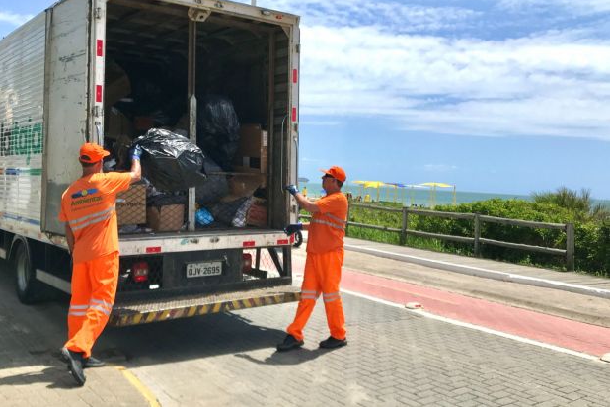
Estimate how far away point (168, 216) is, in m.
6.309
